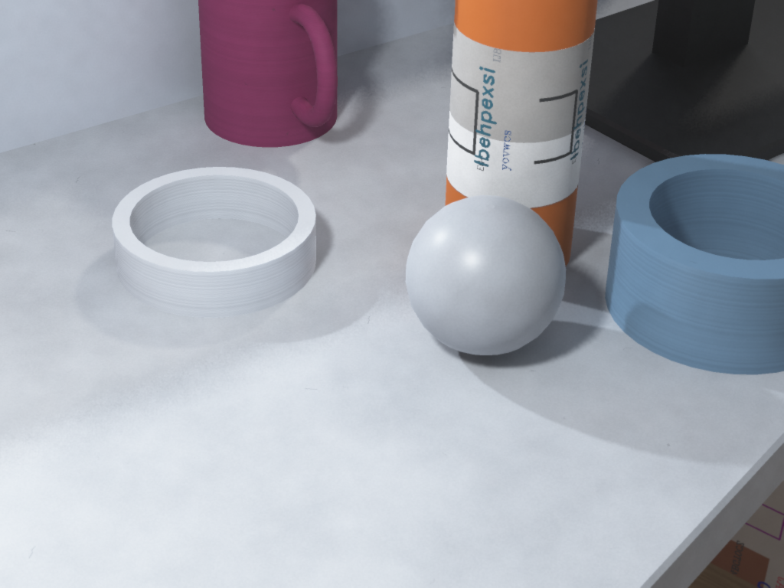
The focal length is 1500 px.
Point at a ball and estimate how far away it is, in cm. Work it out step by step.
Location: (485, 275)
Edges: (406, 275), (565, 275)
Span in pixels = 565 - 406 = 159 px
Actual span ≈ 6.5 cm
Depth = focal length × actual span / span in pixels = 1500 × 6.5 / 159 = 61.3 cm
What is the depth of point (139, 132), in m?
0.79
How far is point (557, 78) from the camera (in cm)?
62.4
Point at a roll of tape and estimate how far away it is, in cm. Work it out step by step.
Location: (220, 279)
Edges: (114, 242), (315, 242)
Span in pixels = 315 - 114 = 201 px
Actual span ≈ 8.9 cm
Depth = focal length × actual span / span in pixels = 1500 × 8.9 / 201 = 66.4 cm
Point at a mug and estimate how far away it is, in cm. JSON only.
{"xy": [269, 70], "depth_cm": 75.7}
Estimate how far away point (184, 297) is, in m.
0.65
